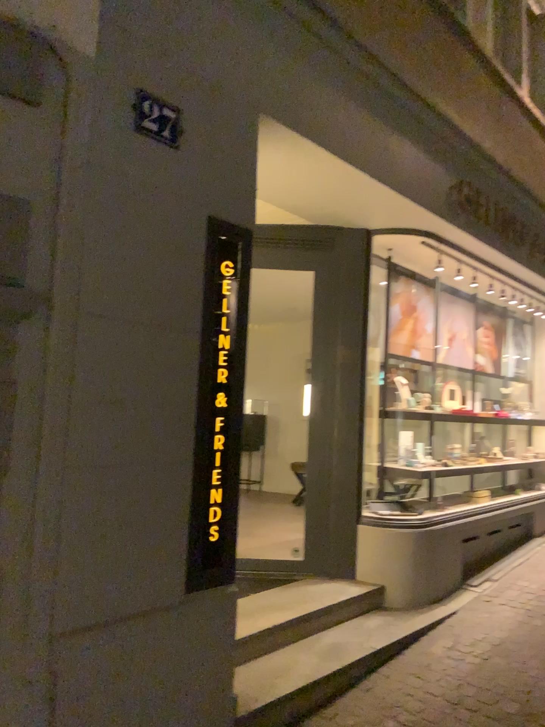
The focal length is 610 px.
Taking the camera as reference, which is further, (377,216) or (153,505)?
(377,216)

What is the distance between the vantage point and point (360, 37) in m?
3.25

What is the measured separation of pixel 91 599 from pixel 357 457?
8.35 feet

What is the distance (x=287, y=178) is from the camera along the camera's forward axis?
3.26 metres

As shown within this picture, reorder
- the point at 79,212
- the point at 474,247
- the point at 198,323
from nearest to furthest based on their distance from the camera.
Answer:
the point at 79,212 < the point at 198,323 < the point at 474,247

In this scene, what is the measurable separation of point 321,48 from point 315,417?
7.22 ft

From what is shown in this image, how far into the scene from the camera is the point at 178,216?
2.28 m

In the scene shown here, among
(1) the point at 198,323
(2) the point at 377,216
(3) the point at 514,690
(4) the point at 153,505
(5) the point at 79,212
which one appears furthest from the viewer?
(2) the point at 377,216

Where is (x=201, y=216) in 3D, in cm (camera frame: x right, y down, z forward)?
(-27, -55, 237)

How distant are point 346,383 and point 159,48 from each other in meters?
2.49

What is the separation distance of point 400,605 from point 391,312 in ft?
6.93

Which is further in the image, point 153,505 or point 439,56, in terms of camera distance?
point 439,56

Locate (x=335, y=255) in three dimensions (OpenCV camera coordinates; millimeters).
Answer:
(438, -689, 4172)

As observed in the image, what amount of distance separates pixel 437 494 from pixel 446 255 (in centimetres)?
185

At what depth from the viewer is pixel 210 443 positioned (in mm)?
2354

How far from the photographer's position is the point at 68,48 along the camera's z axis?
75.7 inches

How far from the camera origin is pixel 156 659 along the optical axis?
2113 mm

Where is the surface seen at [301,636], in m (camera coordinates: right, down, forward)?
(0.16, 1.48, 3.19)

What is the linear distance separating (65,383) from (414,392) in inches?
136

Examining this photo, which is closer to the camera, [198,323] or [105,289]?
[105,289]

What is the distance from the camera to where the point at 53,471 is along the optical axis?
1.88m

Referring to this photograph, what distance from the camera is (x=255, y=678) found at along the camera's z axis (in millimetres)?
2701

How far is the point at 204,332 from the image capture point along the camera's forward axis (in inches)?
92.8
